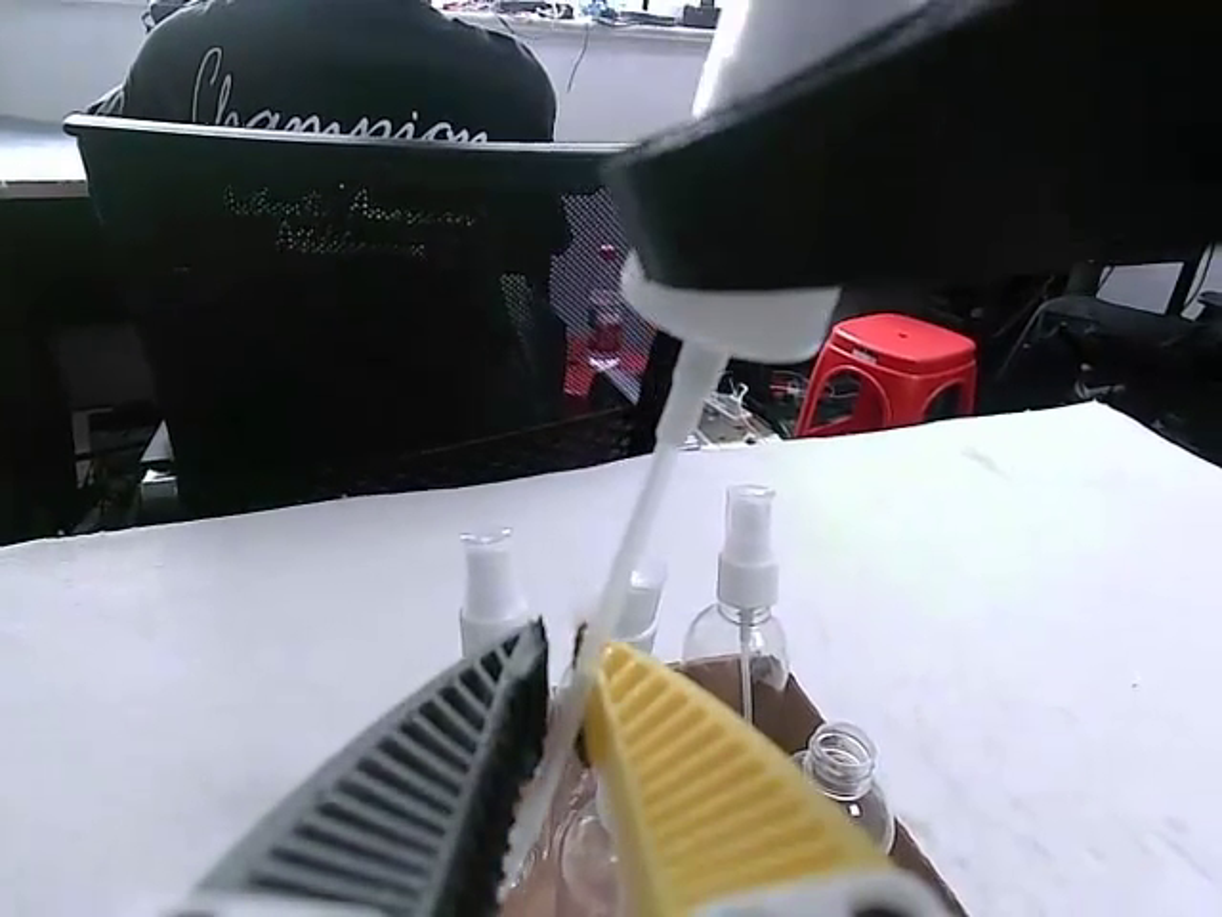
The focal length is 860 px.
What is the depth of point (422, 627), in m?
0.458
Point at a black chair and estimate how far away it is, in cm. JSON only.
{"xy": [327, 306], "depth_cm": 63.5}
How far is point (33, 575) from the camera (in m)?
0.475
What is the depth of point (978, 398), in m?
1.869
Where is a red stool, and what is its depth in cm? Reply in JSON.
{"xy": [886, 373], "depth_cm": 170.7}
